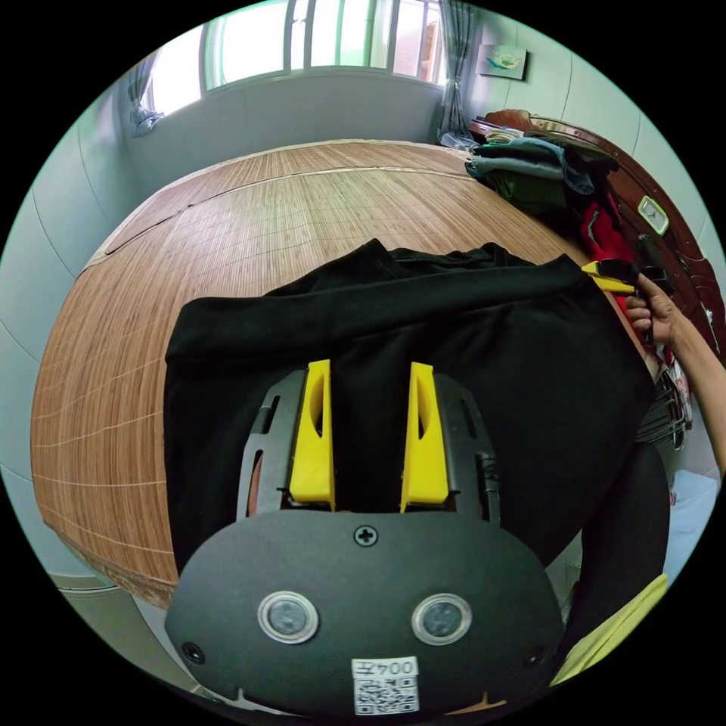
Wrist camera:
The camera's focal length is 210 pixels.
(1) Which of the point at (296, 186) and the point at (237, 372) is the camera farther from?
Solution: the point at (296, 186)
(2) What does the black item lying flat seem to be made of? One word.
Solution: Fabric
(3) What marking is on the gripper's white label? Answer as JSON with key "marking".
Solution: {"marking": "QR code"}
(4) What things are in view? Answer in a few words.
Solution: Black garment, mat, gripper, folded clothes, clock, curtains, window
